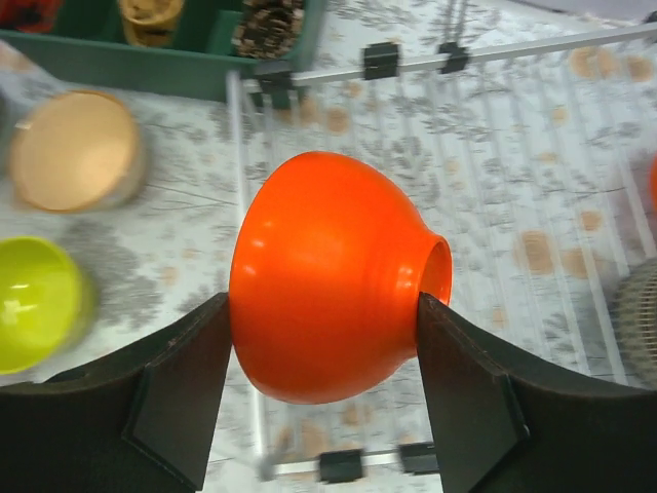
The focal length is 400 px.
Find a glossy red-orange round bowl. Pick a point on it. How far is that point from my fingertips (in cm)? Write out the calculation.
Where the fingertips would meet: pixel (325, 303), depth ≈ 14.9 cm
Glossy red-orange round bowl: pixel (336, 257), depth ≈ 13.3 cm
Ahead = object depth - fingertip depth = 13.3 - 14.9 = -1.6 cm
Right of the fingertips ≈ 0.4 cm
Down from the fingertips ≈ -1.7 cm
Distance = √(ahead² + right² + down²) = √((-1.6)² + 0.4² + (-1.7)²) = 2.4 cm
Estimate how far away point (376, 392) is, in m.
0.34
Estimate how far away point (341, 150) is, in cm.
38.7
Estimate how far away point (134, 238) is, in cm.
38.4
